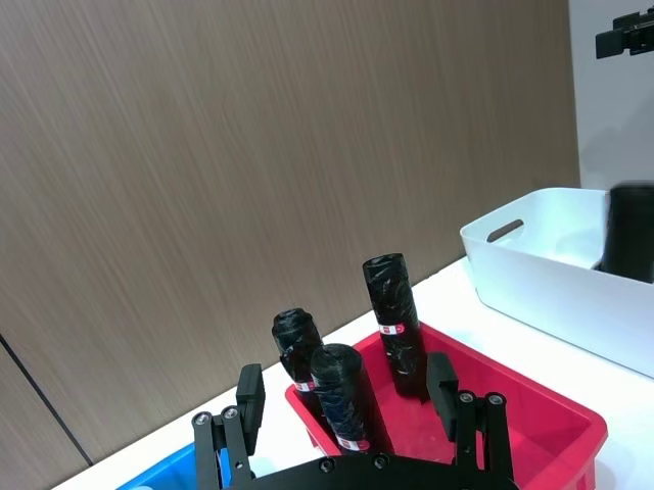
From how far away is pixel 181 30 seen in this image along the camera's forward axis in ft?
1.56

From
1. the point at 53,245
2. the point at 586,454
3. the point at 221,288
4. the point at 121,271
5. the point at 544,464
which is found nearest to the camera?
the point at 586,454

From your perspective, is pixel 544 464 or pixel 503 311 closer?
pixel 544 464

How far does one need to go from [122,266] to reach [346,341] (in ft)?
1.08

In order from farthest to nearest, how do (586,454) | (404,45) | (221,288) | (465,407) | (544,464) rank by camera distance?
(404,45)
(221,288)
(544,464)
(586,454)
(465,407)

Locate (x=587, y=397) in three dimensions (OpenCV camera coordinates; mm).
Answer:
(257, 158, 397)

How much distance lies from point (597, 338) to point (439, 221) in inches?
12.45

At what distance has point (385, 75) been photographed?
0.60m

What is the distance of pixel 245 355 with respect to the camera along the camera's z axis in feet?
1.87

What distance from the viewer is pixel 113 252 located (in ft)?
1.57

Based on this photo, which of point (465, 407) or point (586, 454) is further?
point (586, 454)

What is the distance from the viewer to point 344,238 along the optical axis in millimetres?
615

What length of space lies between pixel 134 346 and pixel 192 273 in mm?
115

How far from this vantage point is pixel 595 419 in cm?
29.1

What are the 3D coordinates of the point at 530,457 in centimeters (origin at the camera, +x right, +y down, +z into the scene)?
(17.7, 19.2, 34.9)

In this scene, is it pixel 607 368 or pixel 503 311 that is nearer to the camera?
pixel 607 368

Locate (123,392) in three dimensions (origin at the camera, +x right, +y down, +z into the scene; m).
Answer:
(-0.259, 0.193, 0.503)

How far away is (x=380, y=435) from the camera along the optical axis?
0.31 meters

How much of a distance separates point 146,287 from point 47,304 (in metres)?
0.10

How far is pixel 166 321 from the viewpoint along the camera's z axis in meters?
0.52

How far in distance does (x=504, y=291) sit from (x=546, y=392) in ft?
0.69

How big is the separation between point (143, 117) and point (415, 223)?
1.410 feet

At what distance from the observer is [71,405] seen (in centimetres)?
47.8
